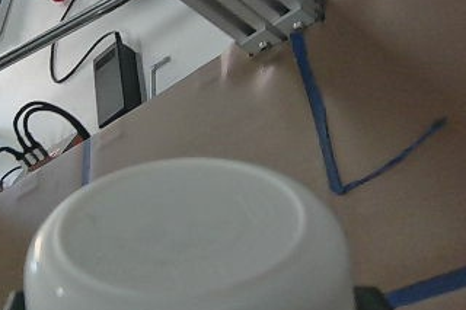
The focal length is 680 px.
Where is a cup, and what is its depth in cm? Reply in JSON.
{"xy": [190, 287], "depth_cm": 10.3}
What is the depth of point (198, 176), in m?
0.132
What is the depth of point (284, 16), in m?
0.498
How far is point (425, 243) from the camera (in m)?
0.380
